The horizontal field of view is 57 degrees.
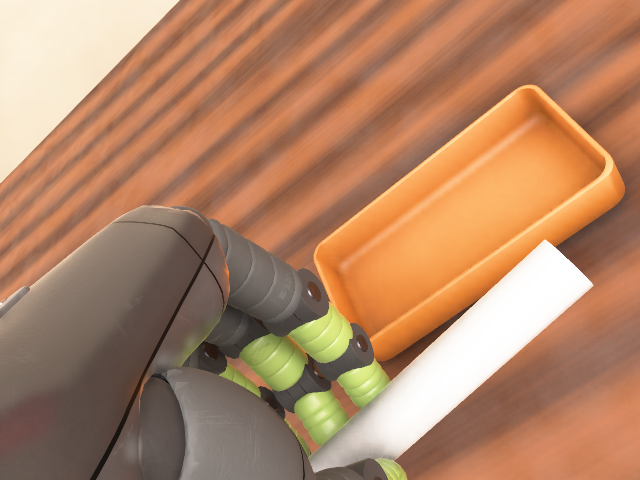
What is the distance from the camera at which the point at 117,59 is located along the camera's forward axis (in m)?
1.223

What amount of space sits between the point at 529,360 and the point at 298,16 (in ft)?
1.301

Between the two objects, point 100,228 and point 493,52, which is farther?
point 100,228

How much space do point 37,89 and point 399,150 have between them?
106.1cm

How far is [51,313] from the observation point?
0.095 metres

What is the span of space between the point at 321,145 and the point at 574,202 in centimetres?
21.9

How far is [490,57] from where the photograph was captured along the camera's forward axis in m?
0.390

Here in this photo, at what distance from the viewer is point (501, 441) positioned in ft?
0.923

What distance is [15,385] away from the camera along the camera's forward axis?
0.077 meters

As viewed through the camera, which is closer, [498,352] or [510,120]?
[498,352]

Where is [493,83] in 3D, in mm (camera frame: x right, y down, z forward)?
(111, -100, 379)

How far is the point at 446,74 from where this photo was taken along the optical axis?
40.7 cm

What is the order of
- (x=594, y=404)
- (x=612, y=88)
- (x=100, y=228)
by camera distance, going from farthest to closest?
(x=100, y=228), (x=612, y=88), (x=594, y=404)

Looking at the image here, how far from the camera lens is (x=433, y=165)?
34.4 cm

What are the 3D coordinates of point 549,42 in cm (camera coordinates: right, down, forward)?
(14.2, -12.2, 36.6)

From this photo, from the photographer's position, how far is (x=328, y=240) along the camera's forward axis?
36.2 centimetres

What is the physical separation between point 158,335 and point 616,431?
0.227 m

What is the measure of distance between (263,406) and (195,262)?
0.034 metres

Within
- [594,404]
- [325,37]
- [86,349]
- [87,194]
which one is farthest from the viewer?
[87,194]

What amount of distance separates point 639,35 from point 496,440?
235 mm

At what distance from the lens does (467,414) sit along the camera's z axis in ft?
0.974

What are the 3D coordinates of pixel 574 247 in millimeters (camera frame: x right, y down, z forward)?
(129, 4, 301)

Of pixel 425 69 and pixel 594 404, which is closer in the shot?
pixel 594 404
